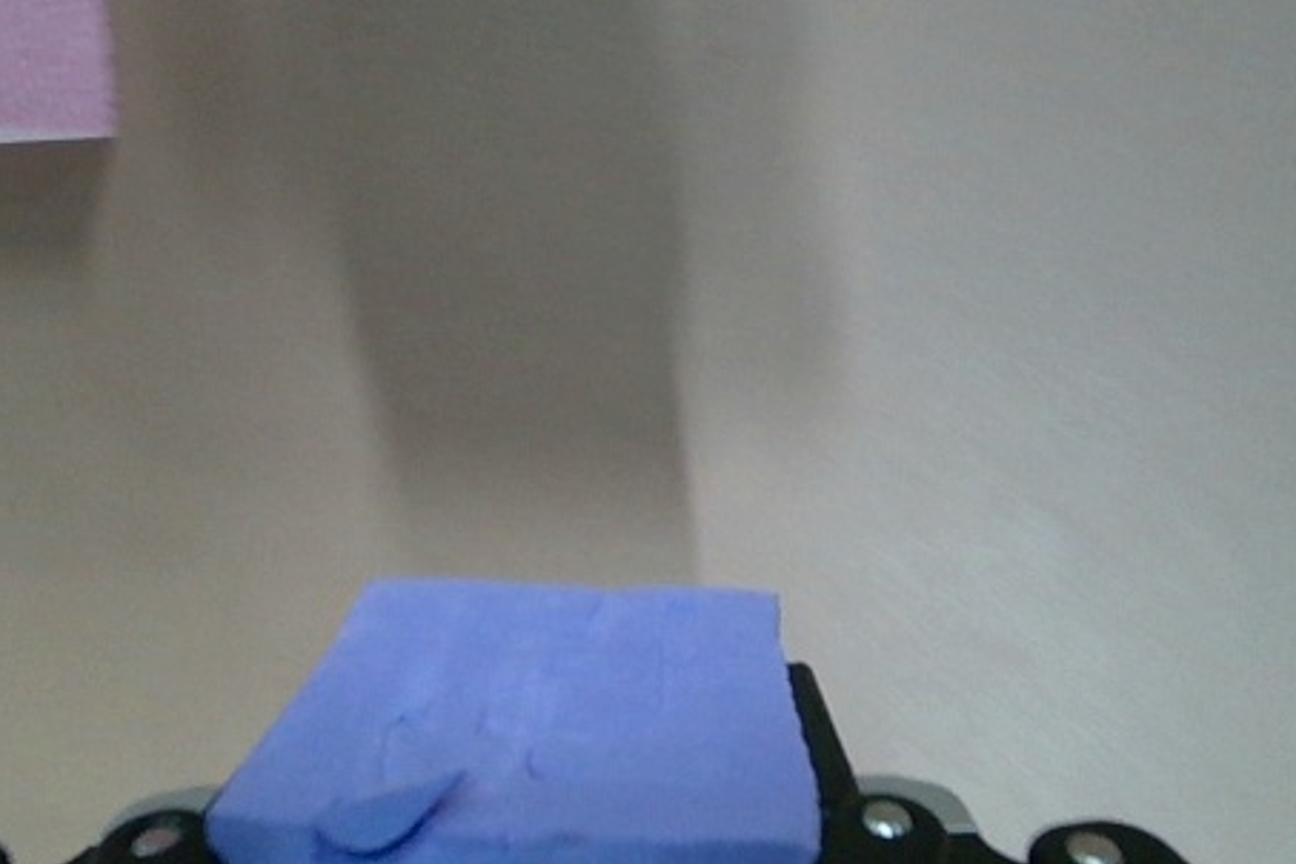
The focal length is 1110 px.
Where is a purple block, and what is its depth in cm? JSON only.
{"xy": [524, 785], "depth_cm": 11.6}
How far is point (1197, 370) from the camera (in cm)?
22.9
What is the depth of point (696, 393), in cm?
24.4
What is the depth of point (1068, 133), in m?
0.228
